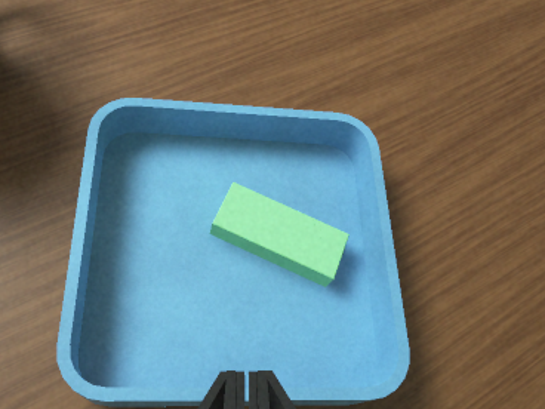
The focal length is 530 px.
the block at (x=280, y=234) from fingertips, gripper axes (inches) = 0.6 right; 0.0 up; 5.3 forward
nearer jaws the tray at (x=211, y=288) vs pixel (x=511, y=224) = tray at (x=211, y=288)
